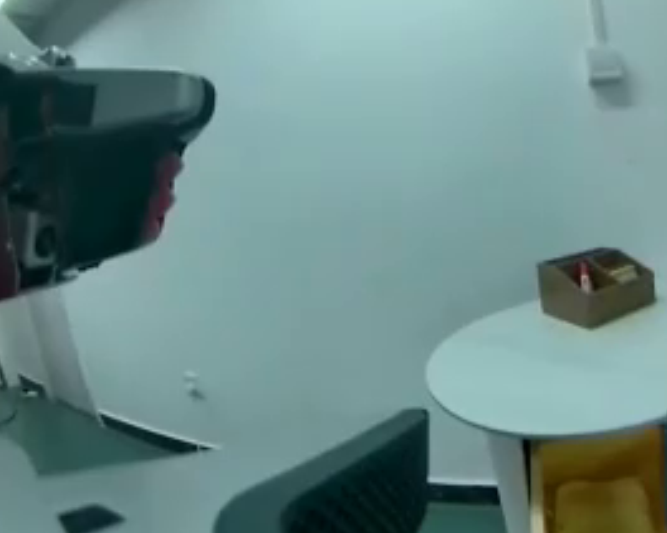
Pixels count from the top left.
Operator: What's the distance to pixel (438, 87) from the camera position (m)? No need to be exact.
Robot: 0.98 m
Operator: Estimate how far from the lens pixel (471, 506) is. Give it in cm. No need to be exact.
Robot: 124 cm
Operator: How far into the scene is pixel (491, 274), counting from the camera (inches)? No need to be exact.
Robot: 39 in
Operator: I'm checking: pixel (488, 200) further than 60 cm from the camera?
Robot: yes
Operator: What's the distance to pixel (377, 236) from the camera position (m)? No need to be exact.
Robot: 1.17 m
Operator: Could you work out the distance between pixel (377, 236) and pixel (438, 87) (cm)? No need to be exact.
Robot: 47 cm
